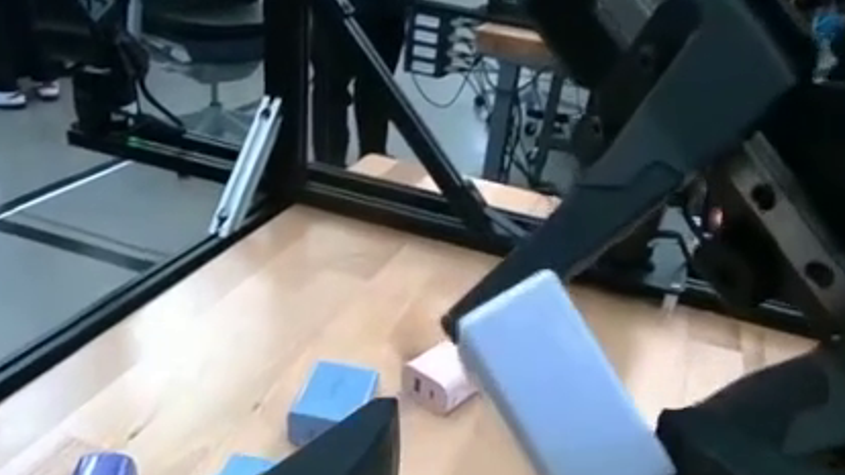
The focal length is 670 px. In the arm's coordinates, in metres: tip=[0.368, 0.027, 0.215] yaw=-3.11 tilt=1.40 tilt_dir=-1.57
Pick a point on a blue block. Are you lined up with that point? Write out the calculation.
Blue block: at (337, 390)
Going straight down, the gripper lands at: (532, 425)
Gap right in the picture ≈ -0.068 m
Gap up in the picture ≈ 0.255 m
Picture right, in the arm's axes = (cos(yaw), sin(yaw)) = (cos(-3.11), sin(-3.11)) = (-1.000, -0.032)
Picture up, in the arm's axes = (-sin(yaw), cos(yaw)) = (0.032, -1.000)
Move = gap right × picture right + gap up × picture up = -0.068 × (-1.000, -0.032) + 0.255 × (0.032, -1.000) = (0.076, -0.253) m
Target = tip + move = (0.368, 0.027) + (0.076, -0.253) = (0.444, -0.226) m
Length of the move = √(0.076² + (-0.253)²) = 0.264 m
Lined up (within 0.02 m)? 0.264 ≥ 0.02, so no
